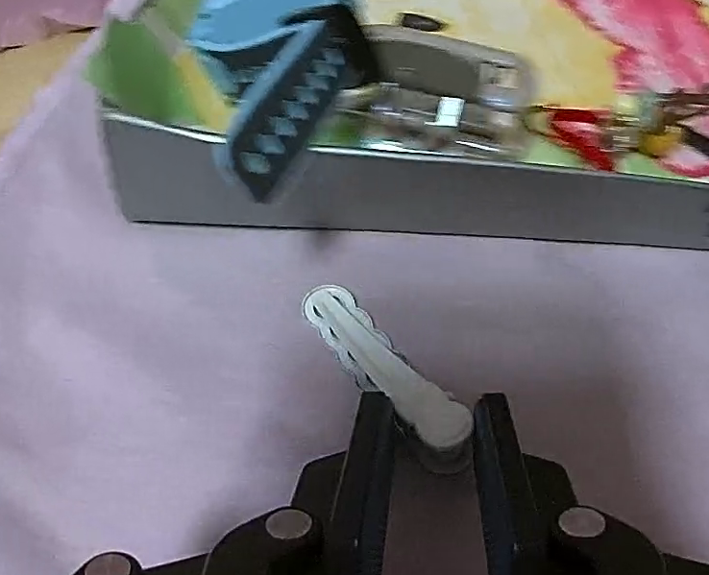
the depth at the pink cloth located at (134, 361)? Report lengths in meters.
It's roughly 0.135m from the lens.
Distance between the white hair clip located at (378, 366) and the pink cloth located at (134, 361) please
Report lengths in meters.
Just about 0.059m.
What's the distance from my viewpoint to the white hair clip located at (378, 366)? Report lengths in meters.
The camera is 0.132m from the white hair clip located at (378, 366).
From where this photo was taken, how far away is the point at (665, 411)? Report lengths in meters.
About 0.136m.
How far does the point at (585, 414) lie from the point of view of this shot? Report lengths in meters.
The point at (585, 414) sits about 0.134m away.
